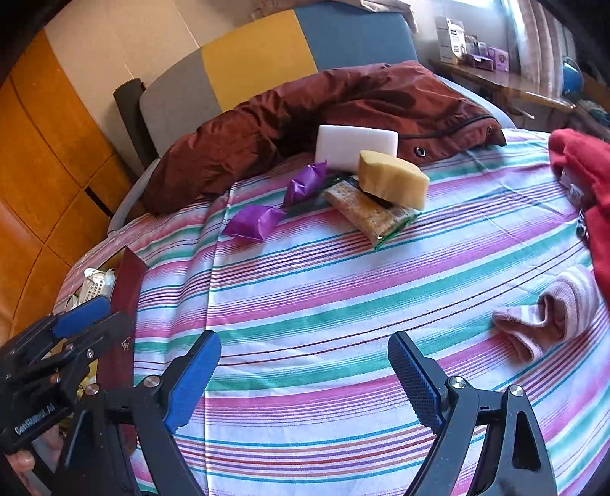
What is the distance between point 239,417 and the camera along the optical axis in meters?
0.150

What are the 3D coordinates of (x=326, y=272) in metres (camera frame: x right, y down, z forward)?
(0.020, 0.005, 0.209)

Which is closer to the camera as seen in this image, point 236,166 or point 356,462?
point 356,462

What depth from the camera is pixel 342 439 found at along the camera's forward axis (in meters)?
0.125

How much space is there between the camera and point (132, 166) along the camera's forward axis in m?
1.096

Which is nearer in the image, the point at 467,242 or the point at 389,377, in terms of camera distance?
the point at 389,377

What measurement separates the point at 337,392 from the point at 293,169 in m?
0.292

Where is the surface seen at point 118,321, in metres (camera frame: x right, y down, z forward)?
(-0.114, 0.033, 0.108)

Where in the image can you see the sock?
[549, 320]

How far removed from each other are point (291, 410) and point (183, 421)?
0.335 ft

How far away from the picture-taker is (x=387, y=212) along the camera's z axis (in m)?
0.205

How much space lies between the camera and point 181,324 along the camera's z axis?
0.221 meters

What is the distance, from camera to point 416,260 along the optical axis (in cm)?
19.0

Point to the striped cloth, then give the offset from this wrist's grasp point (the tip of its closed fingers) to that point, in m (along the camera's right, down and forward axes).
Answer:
[305, 305], offset (0.000, -0.005, 0.066)

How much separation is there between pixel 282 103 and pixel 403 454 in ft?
1.315

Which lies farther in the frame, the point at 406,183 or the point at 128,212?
the point at 128,212

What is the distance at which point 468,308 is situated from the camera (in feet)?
0.493

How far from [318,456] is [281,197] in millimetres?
277

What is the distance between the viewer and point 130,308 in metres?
0.239
